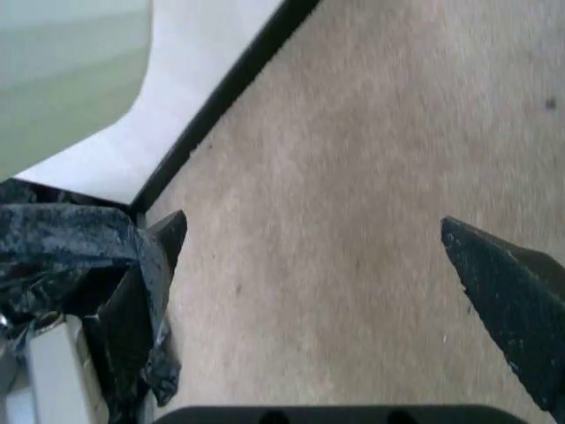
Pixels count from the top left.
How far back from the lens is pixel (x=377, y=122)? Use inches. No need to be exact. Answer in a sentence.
Pixel (x=377, y=122) lies at roughly 16 inches from the camera.
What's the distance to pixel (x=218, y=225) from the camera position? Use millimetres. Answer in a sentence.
Looking through the camera, pixel (x=218, y=225) is about 639 millimetres away.
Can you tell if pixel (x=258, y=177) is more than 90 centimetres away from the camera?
no
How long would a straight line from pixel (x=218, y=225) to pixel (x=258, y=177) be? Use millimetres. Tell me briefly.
Straight-line distance, pixel (x=218, y=225) to pixel (x=258, y=177): 134 millimetres.
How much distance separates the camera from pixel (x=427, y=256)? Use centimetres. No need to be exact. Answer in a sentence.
From the viewpoint of this photo, pixel (x=427, y=256) is 35 centimetres away.
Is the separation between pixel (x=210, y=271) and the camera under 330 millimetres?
no
